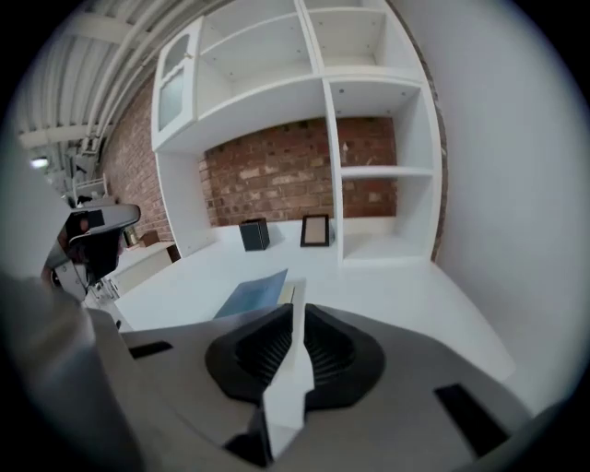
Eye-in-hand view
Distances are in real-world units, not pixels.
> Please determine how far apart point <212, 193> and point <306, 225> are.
Best guess: 59.8 cm.
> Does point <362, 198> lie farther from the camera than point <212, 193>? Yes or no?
no
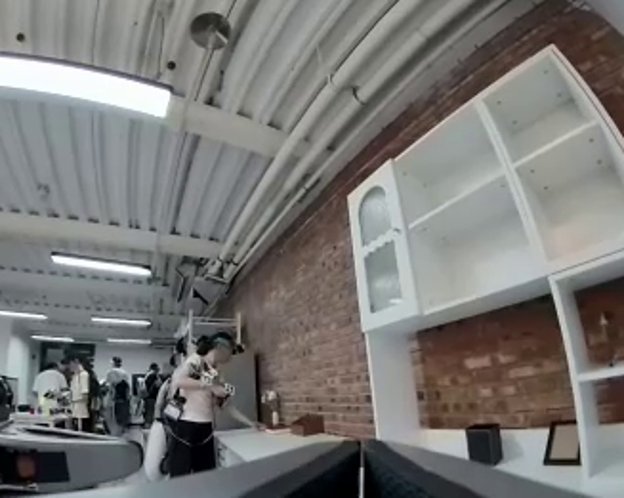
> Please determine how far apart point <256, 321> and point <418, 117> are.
Best guess: 245.1 cm.
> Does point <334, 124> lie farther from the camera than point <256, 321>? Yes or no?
no
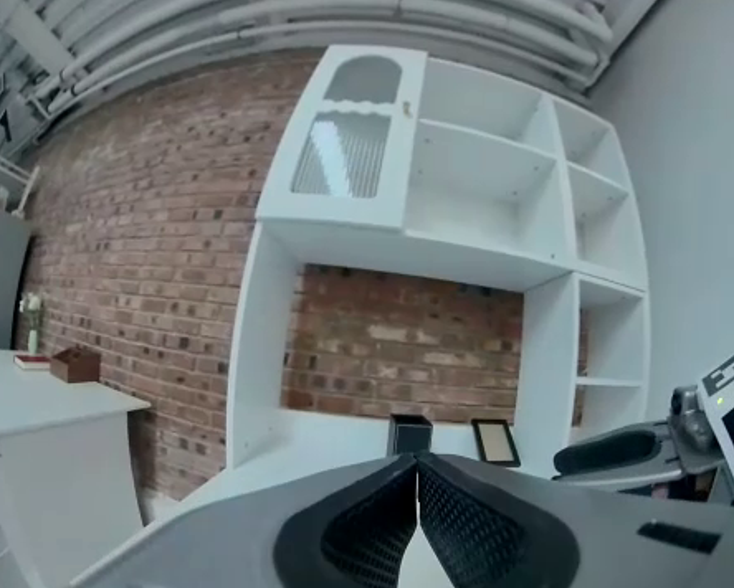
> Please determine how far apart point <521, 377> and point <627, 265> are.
Best guess: 46.4 cm.
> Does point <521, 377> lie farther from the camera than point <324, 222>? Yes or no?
yes
